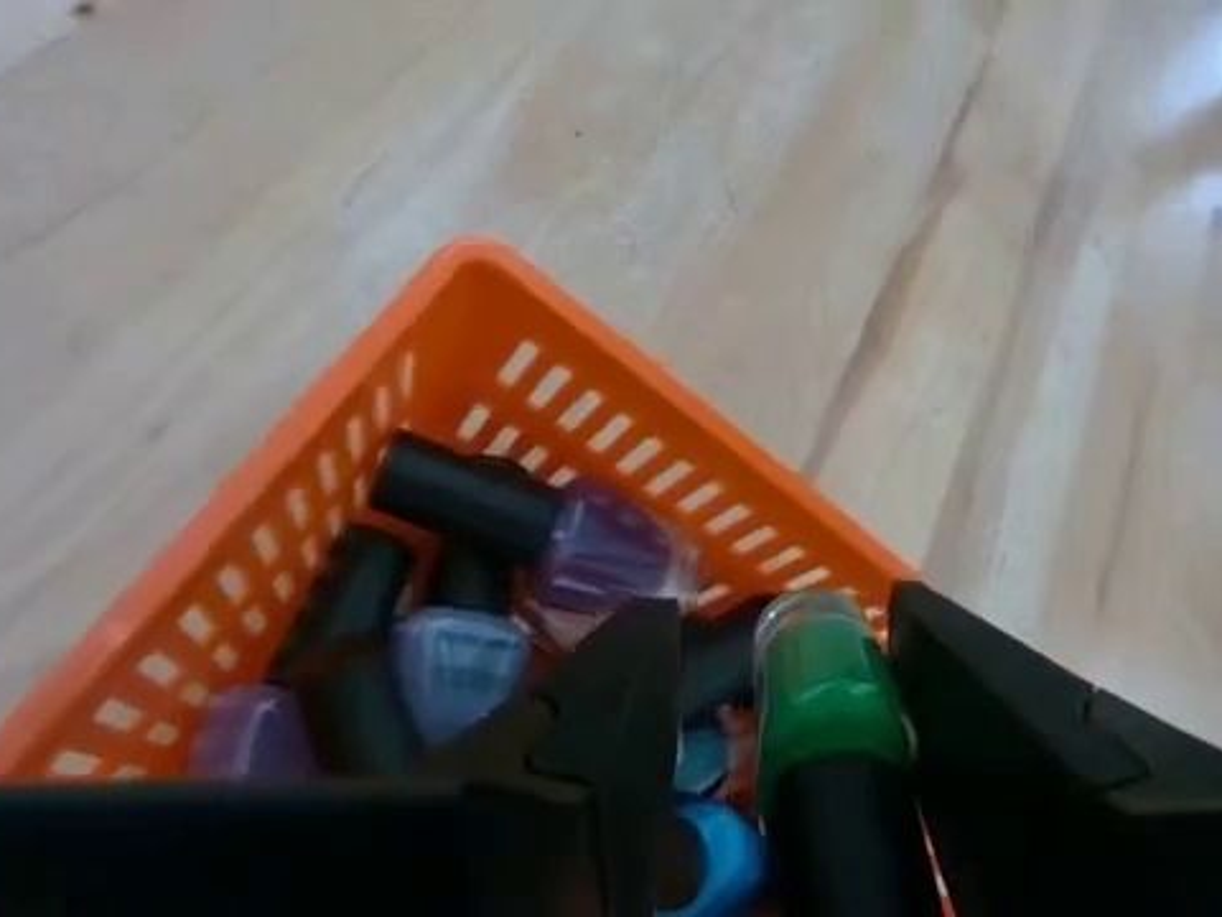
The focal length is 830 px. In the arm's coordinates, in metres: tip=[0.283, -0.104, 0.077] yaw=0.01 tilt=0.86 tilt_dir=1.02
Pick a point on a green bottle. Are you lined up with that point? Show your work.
Green bottle: pixel (826, 691)
Where the gripper would land if it went straight down: (780, 611)
Offset right in the image ≈ -0.010 m (measured in the arm's xy plane; from this camera angle, the point appears right of the landing spot)
Offset up in the image ≈ -0.013 m
Image right, in the arm's axes = (cos(yaw), sin(yaw)) = (cos(0.01), sin(0.01)) = (1.000, 0.010)
Image up, in the arm's axes = (-sin(yaw), cos(yaw)) = (-0.010, 1.000)
Move = offset right × image right + offset up × image up = -0.010 × (1.000, 0.010) + (-0.013) × (-0.010, 1.000) = (-0.010, -0.013) m
Goal = tip + move = (0.283, -0.104) + (-0.010, -0.013) = (0.273, -0.117) m
Length of the move = √((-0.010)² + (-0.013)²) = 0.016 m
Lined up (within 0.02 m)? 0.016 < 0.02, so yes
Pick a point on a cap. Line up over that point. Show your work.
Cap: pixel (462, 495)
Where the gripper would land if it went straight down: (780, 611)
Offset right in the image ≈ -0.031 m
Offset up in the image ≈ 0.024 m
Image right, in the arm's axes = (cos(yaw), sin(yaw)) = (cos(0.01), sin(0.01)) = (1.000, 0.010)
Image up, in the arm's axes = (-sin(yaw), cos(yaw)) = (-0.010, 1.000)
Move = offset right × image right + offset up × image up = -0.031 × (1.000, 0.010) + 0.024 × (-0.010, 1.000) = (-0.031, 0.024) m
Goal = tip + move = (0.283, -0.104) + (-0.031, 0.024) = (0.252, -0.080) m
Length of the move = √((-0.031)² + 0.024²) = 0.039 m
Already lined up (within 0.02 m)? 0.039 ≥ 0.02, so no
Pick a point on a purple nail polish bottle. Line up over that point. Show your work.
Purple nail polish bottle: pixel (253, 747)
Where the gripper would land if it went straight down: (780, 611)
Offset right in the image ≈ -0.055 m
Offset up in the image ≈ -0.017 m
Image right, in the arm's axes = (cos(yaw), sin(yaw)) = (cos(0.01), sin(0.01)) = (1.000, 0.010)
Image up, in the arm's axes = (-sin(yaw), cos(yaw)) = (-0.010, 1.000)
Move = offset right × image right + offset up × image up = -0.055 × (1.000, 0.010) + (-0.017) × (-0.010, 1.000) = (-0.055, -0.018) m
Goal = tip + move = (0.283, -0.104) + (-0.055, -0.018) = (0.228, -0.122) m
Length of the move = √((-0.055)² + (-0.018)²) = 0.058 m
Already lined up (within 0.02 m)? 0.058 ≥ 0.02, so no
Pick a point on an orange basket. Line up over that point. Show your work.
Orange basket: pixel (484, 368)
Where the gripper would land if it went straight down: (780, 611)
Offset right in the image ≈ -0.031 m
Offset up in the image ≈ 0.045 m
Image right, in the arm's axes = (cos(yaw), sin(yaw)) = (cos(0.01), sin(0.01)) = (1.000, 0.010)
Image up, in the arm's axes = (-sin(yaw), cos(yaw)) = (-0.010, 1.000)
Move = offset right × image right + offset up × image up = -0.031 × (1.000, 0.010) + 0.045 × (-0.010, 1.000) = (-0.031, 0.045) m
Goal = tip + move = (0.283, -0.104) + (-0.031, 0.045) = (0.252, -0.059) m
Length of the move = √((-0.031)² + 0.045²) = 0.055 m
Already lined up (within 0.02 m)? 0.055 ≥ 0.02, so no
